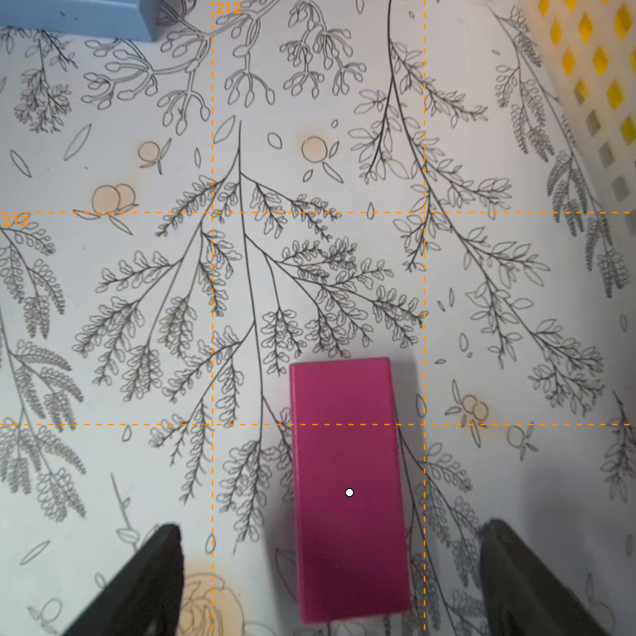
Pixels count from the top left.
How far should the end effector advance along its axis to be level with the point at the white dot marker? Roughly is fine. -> 2 cm.
